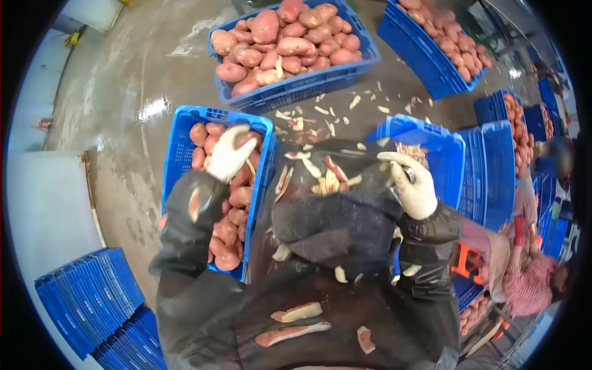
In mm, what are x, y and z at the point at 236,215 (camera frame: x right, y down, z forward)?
(-234, 131, 694)

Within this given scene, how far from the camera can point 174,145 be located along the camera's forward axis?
1.952ft

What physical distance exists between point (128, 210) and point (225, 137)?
4.195 ft

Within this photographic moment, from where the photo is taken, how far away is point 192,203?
30.4 centimetres

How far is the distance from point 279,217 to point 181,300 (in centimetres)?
27.5

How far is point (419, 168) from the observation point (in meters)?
0.24

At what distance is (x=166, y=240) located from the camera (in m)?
0.27

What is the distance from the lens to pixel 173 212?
1.013ft

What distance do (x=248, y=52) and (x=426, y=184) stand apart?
0.62m

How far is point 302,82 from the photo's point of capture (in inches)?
23.49

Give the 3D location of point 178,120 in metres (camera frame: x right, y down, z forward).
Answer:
(-0.433, -0.223, 0.569)

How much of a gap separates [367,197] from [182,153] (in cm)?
67.7

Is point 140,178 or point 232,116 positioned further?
point 140,178

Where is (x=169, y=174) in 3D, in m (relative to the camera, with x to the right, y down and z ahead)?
(-0.493, -0.027, 0.610)

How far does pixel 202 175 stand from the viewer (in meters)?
0.33

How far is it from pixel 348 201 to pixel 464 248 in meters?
1.01

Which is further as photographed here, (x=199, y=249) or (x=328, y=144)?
(x=328, y=144)

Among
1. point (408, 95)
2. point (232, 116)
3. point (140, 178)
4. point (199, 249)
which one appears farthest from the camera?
point (140, 178)

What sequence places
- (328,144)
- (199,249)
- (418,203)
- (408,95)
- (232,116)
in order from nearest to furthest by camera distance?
(418,203) → (199,249) → (328,144) → (232,116) → (408,95)

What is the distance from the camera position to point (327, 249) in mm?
414

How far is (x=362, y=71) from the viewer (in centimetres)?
60.9

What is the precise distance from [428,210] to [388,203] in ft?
0.48

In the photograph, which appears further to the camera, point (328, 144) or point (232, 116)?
point (232, 116)
